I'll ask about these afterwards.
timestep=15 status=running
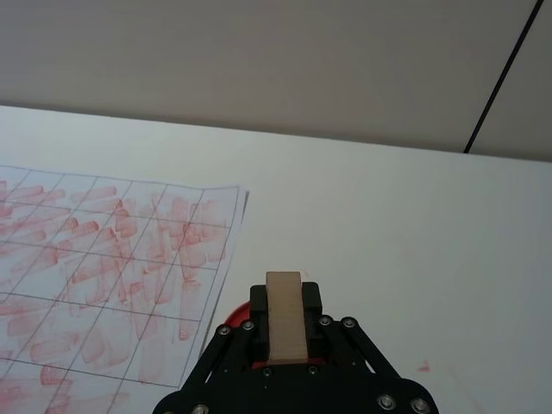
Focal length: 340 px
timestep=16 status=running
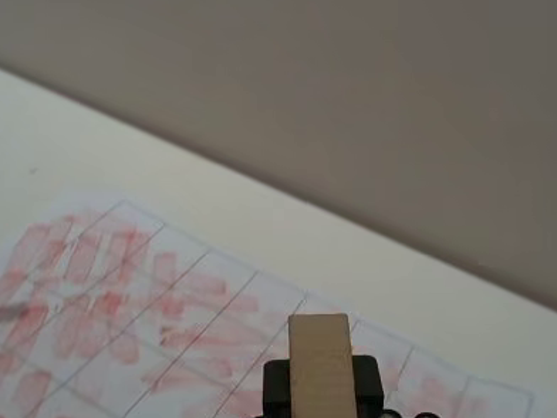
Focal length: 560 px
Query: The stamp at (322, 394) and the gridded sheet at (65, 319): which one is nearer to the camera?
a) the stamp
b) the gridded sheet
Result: a)
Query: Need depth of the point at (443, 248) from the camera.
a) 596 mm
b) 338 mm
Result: b)
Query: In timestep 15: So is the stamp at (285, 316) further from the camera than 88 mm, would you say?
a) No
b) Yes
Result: b)
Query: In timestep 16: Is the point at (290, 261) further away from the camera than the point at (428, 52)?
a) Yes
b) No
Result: a)
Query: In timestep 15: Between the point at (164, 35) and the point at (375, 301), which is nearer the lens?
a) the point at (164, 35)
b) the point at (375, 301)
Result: b)
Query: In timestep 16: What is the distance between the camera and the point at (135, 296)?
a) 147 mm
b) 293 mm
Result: b)
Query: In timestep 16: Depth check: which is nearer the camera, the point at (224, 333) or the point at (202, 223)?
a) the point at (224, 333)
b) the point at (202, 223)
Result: a)
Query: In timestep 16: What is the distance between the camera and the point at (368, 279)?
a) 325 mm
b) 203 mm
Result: a)
